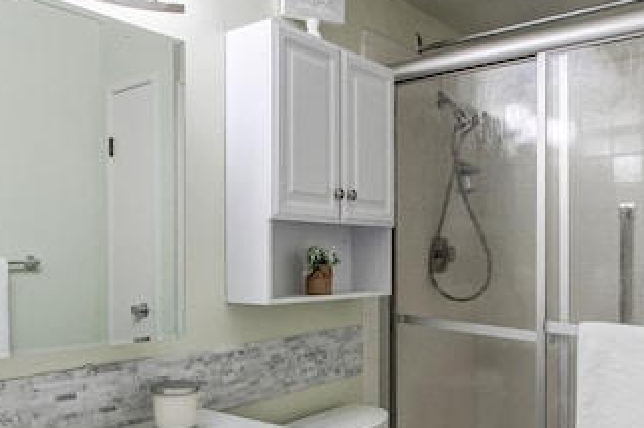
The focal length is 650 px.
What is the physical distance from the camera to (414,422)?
246 centimetres

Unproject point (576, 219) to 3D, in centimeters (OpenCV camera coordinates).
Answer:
(77, 2, 202)

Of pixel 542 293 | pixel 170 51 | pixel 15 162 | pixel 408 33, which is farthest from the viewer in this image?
pixel 408 33

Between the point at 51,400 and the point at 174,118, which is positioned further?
the point at 174,118

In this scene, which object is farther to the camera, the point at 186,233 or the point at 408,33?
the point at 408,33

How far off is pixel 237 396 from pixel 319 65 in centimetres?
99

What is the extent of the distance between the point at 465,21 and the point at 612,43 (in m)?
1.07

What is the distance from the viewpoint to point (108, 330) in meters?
1.45

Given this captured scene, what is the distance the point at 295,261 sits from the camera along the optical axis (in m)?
2.03

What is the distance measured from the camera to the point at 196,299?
1.74 m

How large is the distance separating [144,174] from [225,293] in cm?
44

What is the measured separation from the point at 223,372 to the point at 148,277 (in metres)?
0.39

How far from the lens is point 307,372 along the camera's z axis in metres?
2.06

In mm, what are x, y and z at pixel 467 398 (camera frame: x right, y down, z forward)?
(567, 728, 2496)

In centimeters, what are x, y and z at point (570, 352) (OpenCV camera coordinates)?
(76, 43, 200)

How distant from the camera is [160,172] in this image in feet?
5.33

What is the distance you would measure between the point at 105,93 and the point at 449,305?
1436 mm

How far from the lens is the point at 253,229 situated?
1768 millimetres

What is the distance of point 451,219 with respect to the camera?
238cm

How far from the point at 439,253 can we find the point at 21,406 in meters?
1.56

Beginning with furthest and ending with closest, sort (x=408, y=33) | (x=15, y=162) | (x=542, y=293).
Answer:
1. (x=408, y=33)
2. (x=542, y=293)
3. (x=15, y=162)

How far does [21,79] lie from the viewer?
1344 mm
